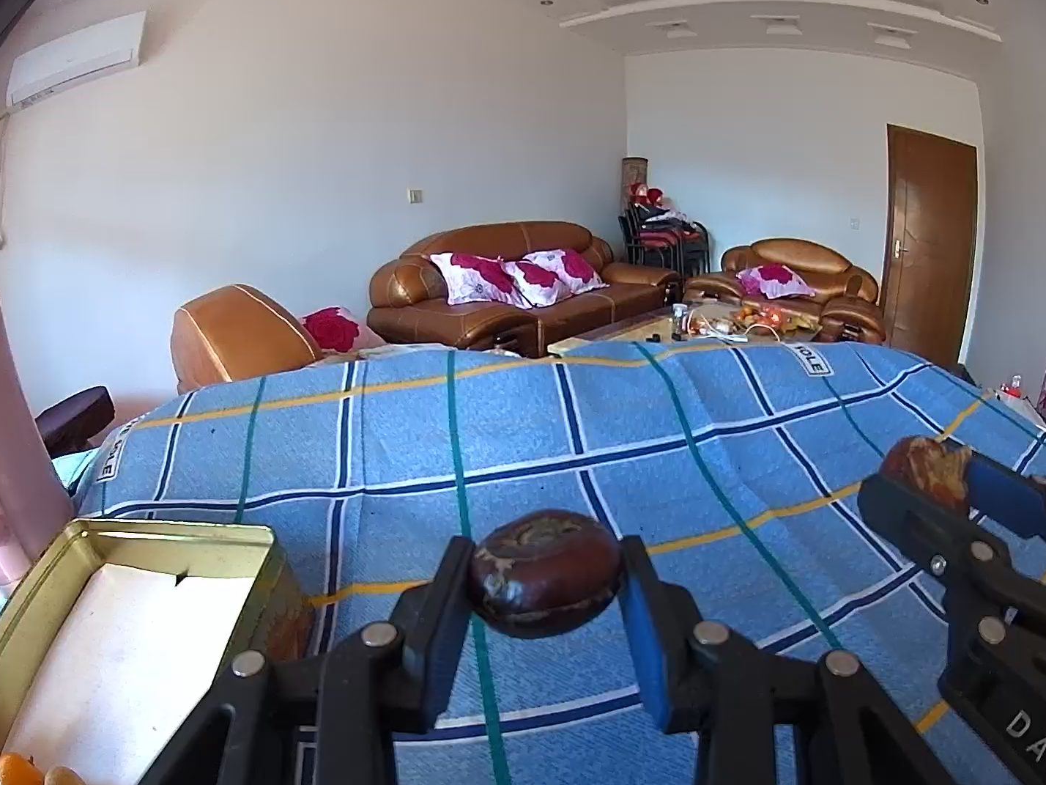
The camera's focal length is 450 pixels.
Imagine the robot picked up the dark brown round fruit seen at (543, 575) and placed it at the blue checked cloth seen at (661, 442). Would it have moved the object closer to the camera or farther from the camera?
farther
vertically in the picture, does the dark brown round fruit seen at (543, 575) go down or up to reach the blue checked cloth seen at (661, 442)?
up
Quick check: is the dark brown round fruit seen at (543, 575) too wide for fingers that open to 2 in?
no
